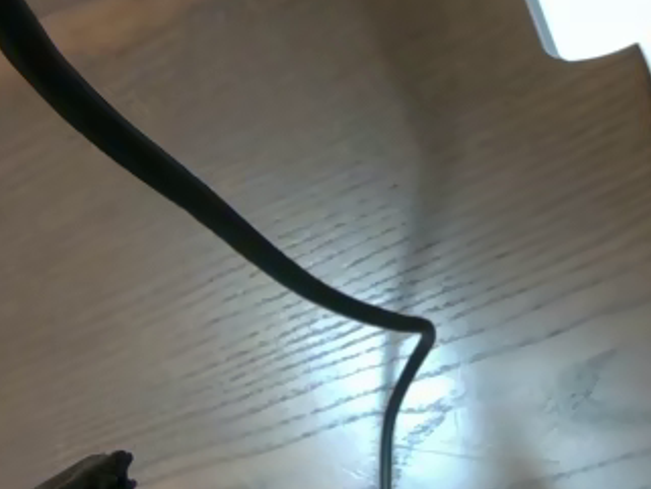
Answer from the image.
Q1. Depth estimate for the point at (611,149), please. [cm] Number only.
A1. 22.6

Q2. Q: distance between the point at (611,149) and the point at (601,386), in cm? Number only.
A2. 9.9

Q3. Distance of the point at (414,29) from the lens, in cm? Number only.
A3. 22.1

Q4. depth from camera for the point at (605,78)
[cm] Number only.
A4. 21.8

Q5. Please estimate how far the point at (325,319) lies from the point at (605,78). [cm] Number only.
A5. 13.7

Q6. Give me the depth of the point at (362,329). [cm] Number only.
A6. 26.0

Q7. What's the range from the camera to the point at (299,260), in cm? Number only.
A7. 25.4

